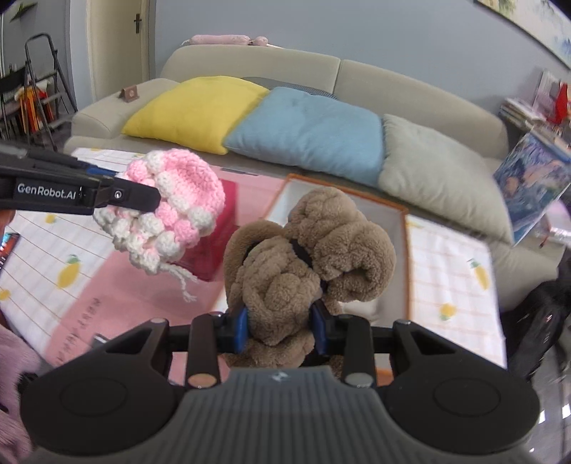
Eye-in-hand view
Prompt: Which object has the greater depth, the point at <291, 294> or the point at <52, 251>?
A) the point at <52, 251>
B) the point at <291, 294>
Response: A

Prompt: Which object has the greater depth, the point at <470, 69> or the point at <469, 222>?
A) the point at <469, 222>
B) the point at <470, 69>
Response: B

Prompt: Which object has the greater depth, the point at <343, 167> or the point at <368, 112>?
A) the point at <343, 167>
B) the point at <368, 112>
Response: B

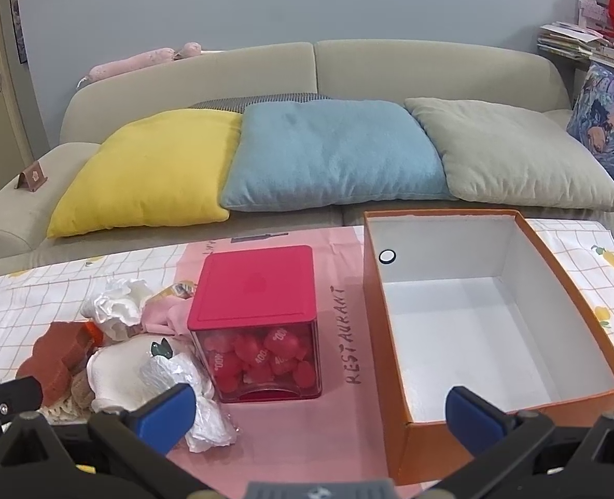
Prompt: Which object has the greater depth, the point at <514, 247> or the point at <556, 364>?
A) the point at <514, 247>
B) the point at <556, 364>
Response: A

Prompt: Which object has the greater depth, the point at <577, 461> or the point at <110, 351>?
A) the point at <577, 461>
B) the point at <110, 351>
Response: B

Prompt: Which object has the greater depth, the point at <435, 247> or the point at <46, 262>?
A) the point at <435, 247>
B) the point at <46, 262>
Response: B

